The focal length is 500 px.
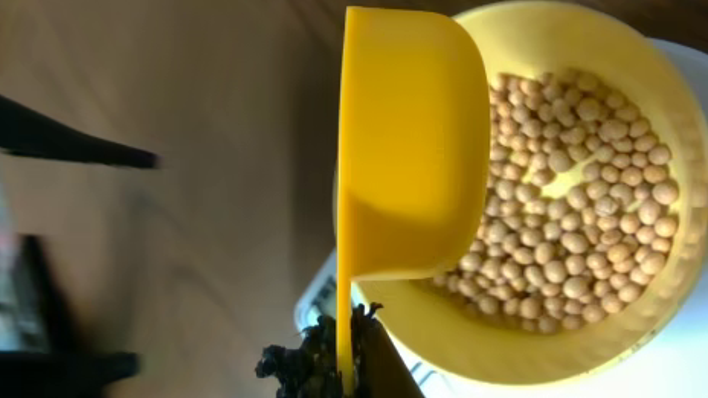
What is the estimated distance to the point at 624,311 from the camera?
16.1 cm

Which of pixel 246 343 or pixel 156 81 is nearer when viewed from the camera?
pixel 246 343

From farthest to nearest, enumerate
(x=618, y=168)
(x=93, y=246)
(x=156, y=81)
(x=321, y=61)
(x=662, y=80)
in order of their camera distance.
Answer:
(x=93, y=246) → (x=156, y=81) → (x=321, y=61) → (x=618, y=168) → (x=662, y=80)

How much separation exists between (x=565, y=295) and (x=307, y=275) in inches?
6.66

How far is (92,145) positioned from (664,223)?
0.219 metres

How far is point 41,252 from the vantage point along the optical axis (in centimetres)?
56.6

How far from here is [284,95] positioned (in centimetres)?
33.5

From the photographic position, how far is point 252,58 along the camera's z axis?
14.13 inches

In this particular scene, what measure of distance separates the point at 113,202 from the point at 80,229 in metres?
0.075

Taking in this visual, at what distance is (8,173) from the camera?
66.6cm

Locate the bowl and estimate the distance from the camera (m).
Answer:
(580,349), 0.155 m

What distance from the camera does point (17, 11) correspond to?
27.64 inches

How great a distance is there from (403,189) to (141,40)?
451mm

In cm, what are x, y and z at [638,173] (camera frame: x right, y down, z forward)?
(9.1, -0.8, 16.2)

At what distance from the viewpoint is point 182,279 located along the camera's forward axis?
0.389 metres

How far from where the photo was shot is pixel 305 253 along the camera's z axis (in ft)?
1.019

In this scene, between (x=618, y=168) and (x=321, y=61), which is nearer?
(x=618, y=168)

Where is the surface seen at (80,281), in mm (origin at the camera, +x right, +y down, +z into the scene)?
(-283, 85, 499)
